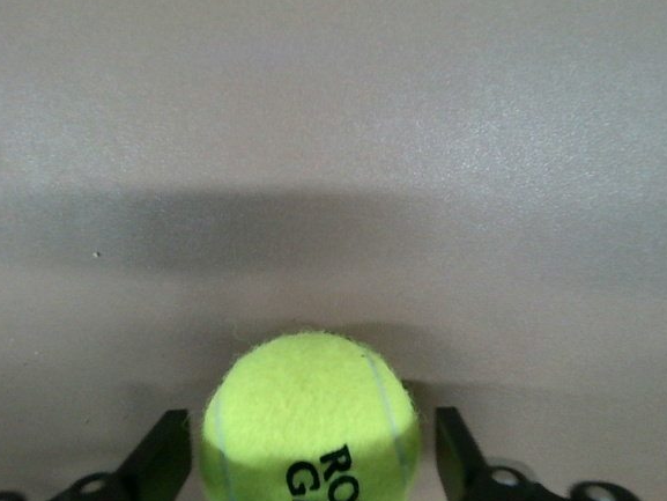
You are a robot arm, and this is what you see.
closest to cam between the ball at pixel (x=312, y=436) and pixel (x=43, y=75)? the ball at pixel (x=312, y=436)
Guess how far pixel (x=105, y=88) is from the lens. ~6.4 inches
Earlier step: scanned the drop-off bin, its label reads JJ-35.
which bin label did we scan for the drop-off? The drop-off bin label was JJ-35.
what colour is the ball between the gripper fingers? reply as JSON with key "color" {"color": "yellow-green"}
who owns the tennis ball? can't tell from the photo
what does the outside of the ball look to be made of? It looks like it's covered in fuzzy felt.
